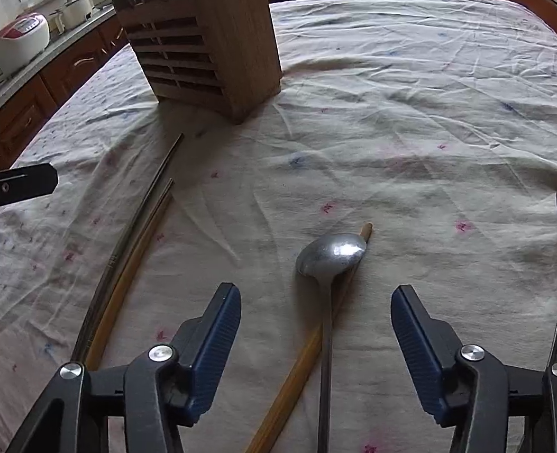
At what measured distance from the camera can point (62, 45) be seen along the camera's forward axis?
2.915 feet

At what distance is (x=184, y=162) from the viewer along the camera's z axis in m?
0.240

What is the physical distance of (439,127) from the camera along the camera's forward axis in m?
0.197

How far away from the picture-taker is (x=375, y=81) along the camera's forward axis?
24.8 cm

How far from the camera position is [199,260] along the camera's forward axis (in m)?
0.181

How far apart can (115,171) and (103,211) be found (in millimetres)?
46

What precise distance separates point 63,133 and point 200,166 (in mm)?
292

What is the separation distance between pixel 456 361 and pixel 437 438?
0.190 feet

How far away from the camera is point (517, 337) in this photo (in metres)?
0.109

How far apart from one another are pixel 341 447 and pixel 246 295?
0.086m

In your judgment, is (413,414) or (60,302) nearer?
(413,414)

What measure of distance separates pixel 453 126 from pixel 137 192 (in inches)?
9.30

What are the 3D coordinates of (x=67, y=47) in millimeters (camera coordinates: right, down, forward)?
(-834, -656, 916)

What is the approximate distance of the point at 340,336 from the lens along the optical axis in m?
0.135

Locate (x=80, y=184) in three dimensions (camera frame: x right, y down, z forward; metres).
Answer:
(-0.191, -0.036, 0.268)

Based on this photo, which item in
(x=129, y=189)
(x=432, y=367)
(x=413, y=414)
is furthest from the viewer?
(x=129, y=189)

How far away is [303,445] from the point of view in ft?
0.362

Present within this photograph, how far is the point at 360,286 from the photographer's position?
0.484 ft

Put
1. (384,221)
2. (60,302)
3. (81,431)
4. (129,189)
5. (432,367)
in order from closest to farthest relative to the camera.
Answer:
(81,431), (432,367), (384,221), (60,302), (129,189)

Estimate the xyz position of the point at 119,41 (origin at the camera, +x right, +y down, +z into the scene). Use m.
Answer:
(-0.736, -0.802, 1.159)

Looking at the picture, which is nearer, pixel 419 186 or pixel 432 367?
pixel 432 367

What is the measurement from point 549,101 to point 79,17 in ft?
5.610

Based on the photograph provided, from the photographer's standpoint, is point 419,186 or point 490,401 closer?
point 490,401
